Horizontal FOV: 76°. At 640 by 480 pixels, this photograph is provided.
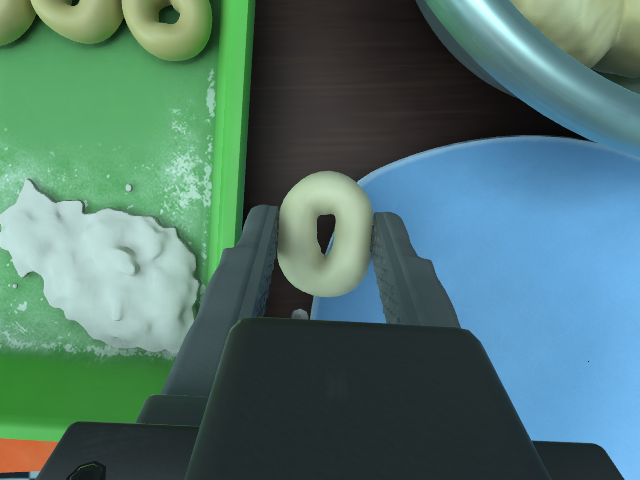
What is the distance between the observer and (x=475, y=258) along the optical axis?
27.1 centimetres

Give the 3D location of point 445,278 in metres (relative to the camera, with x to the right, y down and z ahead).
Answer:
(0.084, 0.026, 0.272)

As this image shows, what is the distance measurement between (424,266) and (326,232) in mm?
147

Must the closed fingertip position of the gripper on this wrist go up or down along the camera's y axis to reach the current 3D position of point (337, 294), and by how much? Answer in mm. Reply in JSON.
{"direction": "down", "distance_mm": 27}

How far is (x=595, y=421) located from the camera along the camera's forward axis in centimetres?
28.5

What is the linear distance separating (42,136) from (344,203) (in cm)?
21.4

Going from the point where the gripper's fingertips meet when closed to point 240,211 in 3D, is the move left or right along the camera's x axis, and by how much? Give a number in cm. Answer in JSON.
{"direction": "left", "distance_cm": 4.3}

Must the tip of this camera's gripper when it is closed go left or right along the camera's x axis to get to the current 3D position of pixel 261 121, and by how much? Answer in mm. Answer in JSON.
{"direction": "left", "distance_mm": 39}

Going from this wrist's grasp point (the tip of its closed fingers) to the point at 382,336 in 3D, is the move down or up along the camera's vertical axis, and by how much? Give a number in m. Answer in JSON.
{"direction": "down", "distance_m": 0.017}

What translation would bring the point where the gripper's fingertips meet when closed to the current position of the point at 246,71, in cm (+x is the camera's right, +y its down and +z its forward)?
(-3.8, -7.8, 3.2)

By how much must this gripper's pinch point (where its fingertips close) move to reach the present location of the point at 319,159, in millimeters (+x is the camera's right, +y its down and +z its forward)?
(-2, -47, 96)

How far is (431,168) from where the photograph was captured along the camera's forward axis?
244mm

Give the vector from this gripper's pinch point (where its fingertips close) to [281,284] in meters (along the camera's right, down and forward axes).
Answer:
(-0.028, 0.035, 0.106)

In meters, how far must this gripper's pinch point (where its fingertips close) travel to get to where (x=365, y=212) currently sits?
0.02

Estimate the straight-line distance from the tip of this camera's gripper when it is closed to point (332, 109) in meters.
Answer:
0.12

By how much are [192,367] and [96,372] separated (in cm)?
21.7

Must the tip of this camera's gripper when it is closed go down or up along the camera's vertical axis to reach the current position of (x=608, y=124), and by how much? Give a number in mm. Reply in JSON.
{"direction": "up", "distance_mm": 32}

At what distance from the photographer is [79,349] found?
10.70 inches

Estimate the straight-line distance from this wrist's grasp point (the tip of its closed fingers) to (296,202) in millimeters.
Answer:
18

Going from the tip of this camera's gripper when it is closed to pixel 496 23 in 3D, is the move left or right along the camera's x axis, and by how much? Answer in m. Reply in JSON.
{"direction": "right", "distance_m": 0.053}
